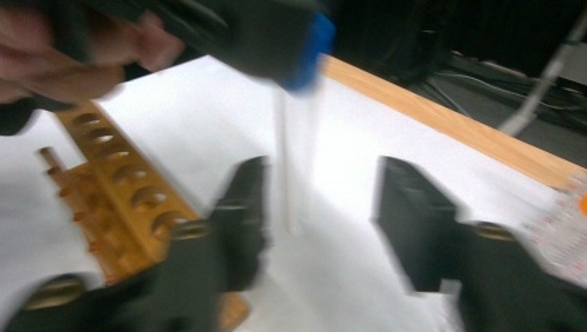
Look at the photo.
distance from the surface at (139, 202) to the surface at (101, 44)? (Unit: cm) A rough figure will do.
10

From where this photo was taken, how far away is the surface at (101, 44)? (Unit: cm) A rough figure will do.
14

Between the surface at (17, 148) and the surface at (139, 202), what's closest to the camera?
surface at (139, 202)

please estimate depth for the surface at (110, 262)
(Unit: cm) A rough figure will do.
19

